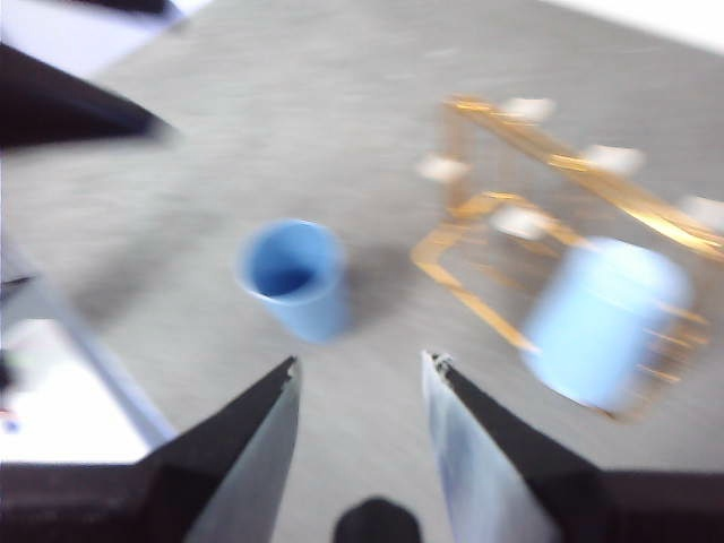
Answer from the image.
Q: For the next grasp on the blue cup at (290, 266), shift left or shift right?
A: For the blue cup at (290, 266), it's left.
Q: How far ahead along the tool axis is the blue cup at (290, 266) from the TCP, in mm?
A: The blue cup at (290, 266) is 344 millimeters ahead.
